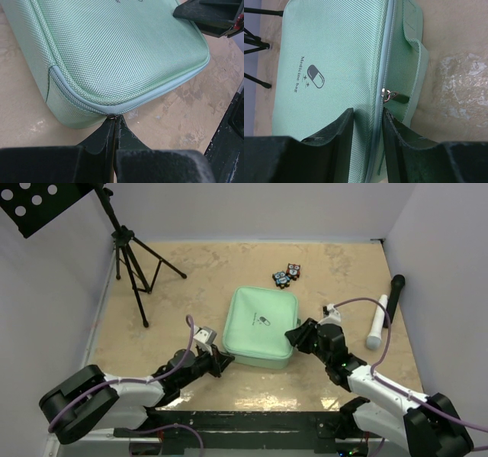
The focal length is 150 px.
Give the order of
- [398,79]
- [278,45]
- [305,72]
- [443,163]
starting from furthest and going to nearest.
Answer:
[278,45] > [305,72] > [398,79] > [443,163]

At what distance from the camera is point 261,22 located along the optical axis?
0.631 metres

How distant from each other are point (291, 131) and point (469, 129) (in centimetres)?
22.5

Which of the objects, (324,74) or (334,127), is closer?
(334,127)

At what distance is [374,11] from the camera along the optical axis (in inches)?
5.11

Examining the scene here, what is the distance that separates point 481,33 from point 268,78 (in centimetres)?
61.6

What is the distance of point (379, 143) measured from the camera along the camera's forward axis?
132 mm

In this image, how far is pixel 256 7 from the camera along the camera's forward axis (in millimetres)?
672

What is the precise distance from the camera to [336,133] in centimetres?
8.4

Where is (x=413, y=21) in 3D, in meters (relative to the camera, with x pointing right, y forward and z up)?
(0.049, 0.166, 0.081)

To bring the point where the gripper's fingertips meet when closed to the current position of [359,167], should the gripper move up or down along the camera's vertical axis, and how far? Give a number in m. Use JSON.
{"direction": "down", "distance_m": 0.049}

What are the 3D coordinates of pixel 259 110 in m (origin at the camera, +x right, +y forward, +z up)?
(-0.427, 0.579, -0.066)

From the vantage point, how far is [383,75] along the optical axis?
0.127 m

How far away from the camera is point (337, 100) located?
6.22 inches

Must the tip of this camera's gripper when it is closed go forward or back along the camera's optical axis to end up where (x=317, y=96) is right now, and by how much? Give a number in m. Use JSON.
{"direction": "forward", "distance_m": 0.031}

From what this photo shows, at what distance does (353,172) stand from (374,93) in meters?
0.076

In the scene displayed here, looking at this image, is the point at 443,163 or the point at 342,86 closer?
the point at 443,163

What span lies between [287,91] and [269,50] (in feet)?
1.434

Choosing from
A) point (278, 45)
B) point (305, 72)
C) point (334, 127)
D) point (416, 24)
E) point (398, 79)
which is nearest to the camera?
point (334, 127)

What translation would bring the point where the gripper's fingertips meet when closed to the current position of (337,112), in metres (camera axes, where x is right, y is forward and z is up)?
(-0.032, 0.009, -0.002)

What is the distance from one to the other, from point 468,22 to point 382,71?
123 millimetres

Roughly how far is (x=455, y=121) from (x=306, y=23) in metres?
0.224

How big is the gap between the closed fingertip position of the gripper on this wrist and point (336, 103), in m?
0.036

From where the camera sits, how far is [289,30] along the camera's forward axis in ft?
0.764

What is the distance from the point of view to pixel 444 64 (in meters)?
0.179

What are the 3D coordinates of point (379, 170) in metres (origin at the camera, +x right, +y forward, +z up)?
(0.010, 0.147, -0.076)

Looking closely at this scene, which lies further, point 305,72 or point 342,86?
point 305,72
